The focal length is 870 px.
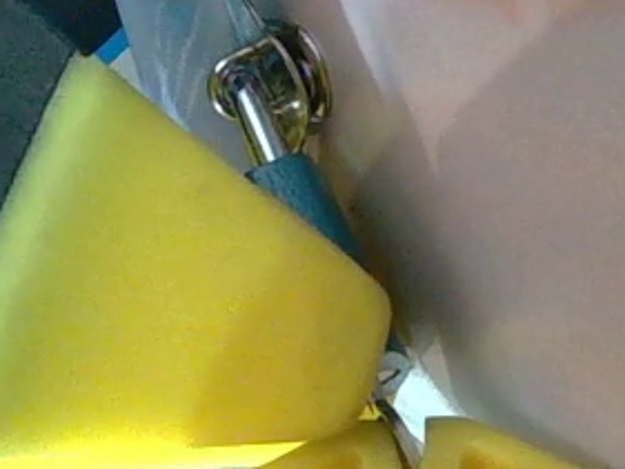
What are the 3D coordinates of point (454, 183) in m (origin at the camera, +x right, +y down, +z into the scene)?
(0.014, -0.005, 0.083)

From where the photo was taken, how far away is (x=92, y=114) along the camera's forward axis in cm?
7.4

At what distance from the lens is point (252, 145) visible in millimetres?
103

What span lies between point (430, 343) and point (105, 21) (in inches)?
25.20

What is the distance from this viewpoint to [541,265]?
0.075 metres

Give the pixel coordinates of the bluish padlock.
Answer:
(281, 181)

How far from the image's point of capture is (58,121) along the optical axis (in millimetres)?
74

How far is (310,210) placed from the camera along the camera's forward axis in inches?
3.99

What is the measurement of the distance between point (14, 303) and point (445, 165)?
0.040 metres

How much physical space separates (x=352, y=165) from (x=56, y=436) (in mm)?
45

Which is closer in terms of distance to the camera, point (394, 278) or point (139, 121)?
point (139, 121)

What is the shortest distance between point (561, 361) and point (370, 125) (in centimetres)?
3.3

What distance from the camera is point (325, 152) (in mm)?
108

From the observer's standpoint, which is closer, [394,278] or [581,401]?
[581,401]

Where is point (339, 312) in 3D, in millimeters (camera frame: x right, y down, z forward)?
(3, 7, 86)

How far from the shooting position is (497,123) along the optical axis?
0.074 metres

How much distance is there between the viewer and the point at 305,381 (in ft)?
0.276

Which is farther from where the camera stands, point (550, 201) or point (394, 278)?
point (394, 278)
